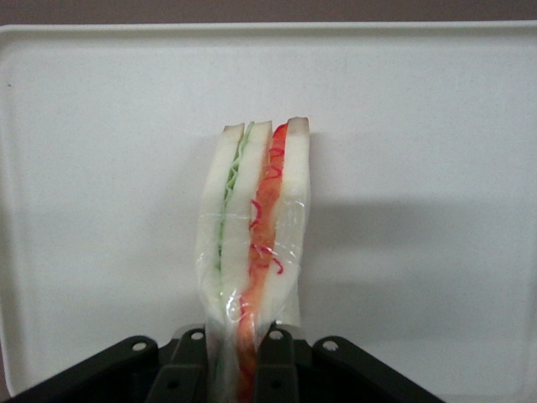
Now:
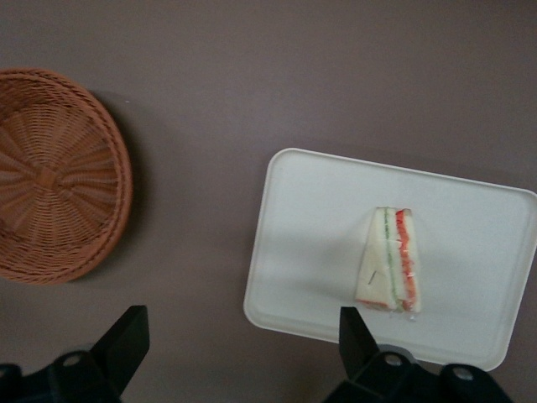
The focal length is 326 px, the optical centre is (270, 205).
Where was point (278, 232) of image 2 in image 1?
[44, 223]
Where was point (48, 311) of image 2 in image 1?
out of view
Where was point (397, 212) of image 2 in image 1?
[275, 132]
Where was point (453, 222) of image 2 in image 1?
[401, 133]
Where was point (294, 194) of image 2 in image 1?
[53, 134]
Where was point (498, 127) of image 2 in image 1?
out of view
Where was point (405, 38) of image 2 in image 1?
out of view
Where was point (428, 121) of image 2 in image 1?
out of view
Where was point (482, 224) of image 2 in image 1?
[464, 125]
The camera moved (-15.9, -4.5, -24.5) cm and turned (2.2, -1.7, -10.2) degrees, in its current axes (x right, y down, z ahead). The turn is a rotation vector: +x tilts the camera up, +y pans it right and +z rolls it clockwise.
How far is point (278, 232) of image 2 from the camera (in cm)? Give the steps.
Same point in image 1: (44, 223)
Lens distortion: small
Corrected for the turn = (44, 223) rotated by (-2.2, 1.7, 10.2) degrees = (57, 196)
Disparity in x = 57 - 278 = -221 px
Pixels from centre = 57 - 270 = -213 px
Depth = (focal length × move right - pixels from centre × move ahead) / disparity = (326 × (-15.9) - (-213) × (-24.5)) / (-221) = (-5183.4 - 5218.5) / (-221) = -10401.9 / (-221) = 47.1 cm
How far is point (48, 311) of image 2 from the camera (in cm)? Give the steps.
Same point in image 1: out of view, so can't triangulate
Depth by eye ≈ 51.5 cm
